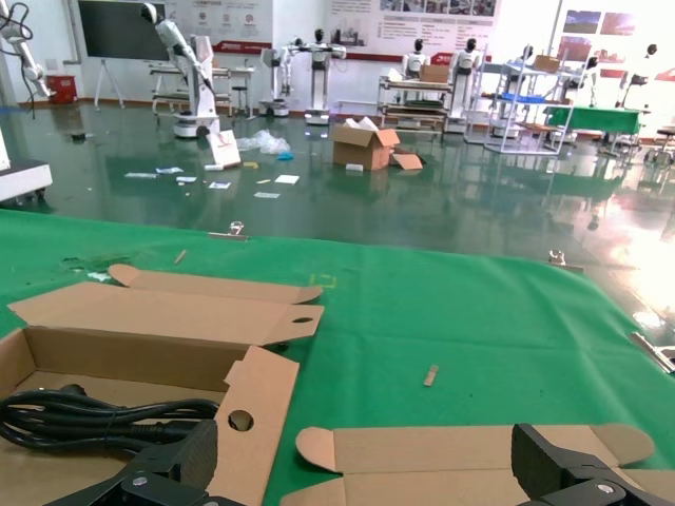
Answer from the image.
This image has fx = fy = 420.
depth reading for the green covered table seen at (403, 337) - 51 cm.
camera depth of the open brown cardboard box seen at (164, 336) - 40 cm.
